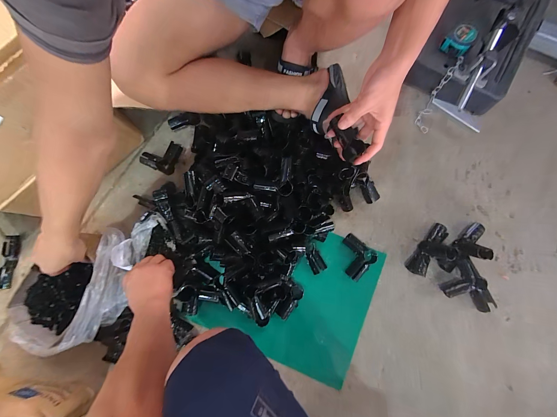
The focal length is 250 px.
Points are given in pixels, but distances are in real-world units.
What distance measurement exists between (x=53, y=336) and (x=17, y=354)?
14.7 centimetres

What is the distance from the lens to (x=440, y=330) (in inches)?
22.66

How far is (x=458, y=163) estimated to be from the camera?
0.609 meters

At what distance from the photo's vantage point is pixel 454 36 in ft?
1.817

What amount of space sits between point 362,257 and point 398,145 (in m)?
0.307

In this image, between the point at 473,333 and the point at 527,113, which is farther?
the point at 527,113

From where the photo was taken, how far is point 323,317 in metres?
0.596

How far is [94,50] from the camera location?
26.0 cm

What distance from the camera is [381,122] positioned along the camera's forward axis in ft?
1.364

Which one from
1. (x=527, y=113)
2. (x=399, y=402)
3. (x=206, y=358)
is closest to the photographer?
(x=206, y=358)

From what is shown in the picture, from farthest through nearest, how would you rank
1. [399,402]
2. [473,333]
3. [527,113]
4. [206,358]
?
[527,113] → [473,333] → [399,402] → [206,358]

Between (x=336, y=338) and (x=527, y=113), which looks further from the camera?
(x=527, y=113)

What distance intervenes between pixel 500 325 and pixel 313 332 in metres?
0.417

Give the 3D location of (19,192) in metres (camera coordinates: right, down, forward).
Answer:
(-0.525, -0.032, 0.504)

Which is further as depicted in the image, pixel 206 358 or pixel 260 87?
pixel 260 87

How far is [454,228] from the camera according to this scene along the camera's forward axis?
0.588 meters

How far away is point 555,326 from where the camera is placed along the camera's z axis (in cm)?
55.2

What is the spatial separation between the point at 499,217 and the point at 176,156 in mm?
788

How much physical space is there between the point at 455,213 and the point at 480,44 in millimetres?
404

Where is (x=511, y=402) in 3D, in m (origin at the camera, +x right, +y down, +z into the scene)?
(0.500, 0.417, 0.534)

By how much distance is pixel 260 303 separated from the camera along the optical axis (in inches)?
20.69

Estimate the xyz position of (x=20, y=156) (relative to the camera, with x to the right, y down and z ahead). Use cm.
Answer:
(-49.6, -9.9, 47.8)

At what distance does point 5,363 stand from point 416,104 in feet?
3.889
